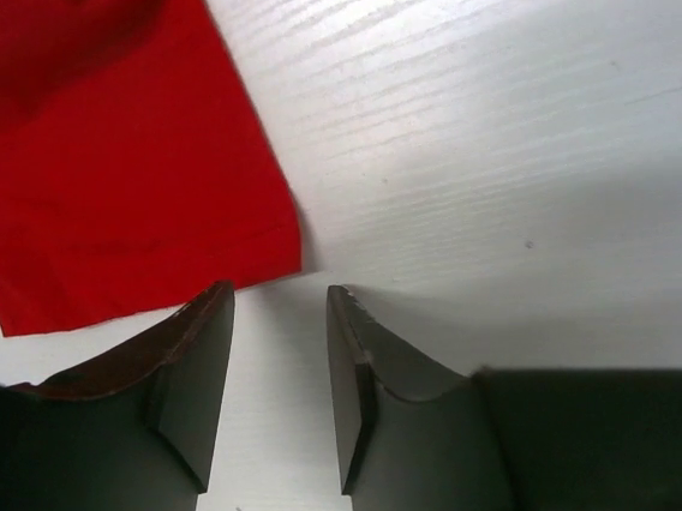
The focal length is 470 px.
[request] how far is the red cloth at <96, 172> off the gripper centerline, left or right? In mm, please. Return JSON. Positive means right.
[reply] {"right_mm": -70}
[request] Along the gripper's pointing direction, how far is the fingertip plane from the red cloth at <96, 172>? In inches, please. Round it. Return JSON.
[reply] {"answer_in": 2}
